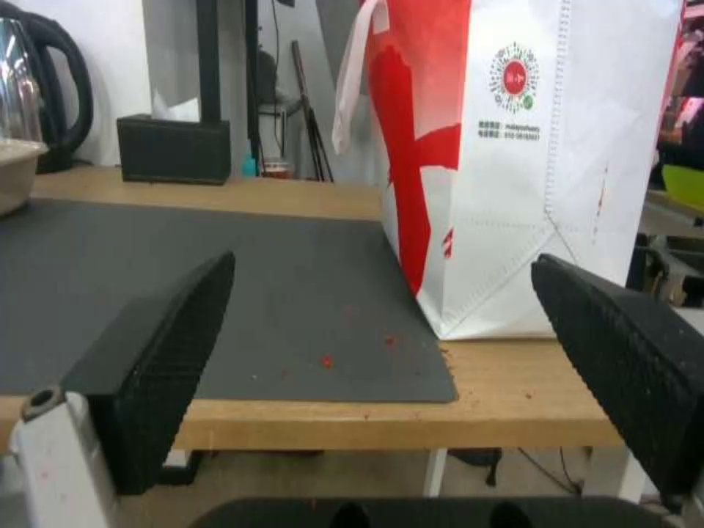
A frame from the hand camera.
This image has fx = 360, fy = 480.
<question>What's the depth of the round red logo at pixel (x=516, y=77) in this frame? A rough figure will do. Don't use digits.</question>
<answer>Thirty-one centimetres.</answer>
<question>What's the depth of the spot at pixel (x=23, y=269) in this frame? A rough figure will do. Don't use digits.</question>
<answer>Forty centimetres.</answer>
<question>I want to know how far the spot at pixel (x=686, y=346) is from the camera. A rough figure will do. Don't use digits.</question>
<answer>Seven centimetres.</answer>
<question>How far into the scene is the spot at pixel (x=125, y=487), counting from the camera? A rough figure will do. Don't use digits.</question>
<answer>Seven centimetres.</answer>
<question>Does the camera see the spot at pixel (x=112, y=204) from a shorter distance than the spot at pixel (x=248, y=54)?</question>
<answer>Yes.</answer>
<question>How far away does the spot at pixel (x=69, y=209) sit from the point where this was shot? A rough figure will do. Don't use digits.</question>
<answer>Fifty-seven centimetres.</answer>
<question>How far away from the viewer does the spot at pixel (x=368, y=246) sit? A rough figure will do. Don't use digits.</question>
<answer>Fifty-five centimetres.</answer>
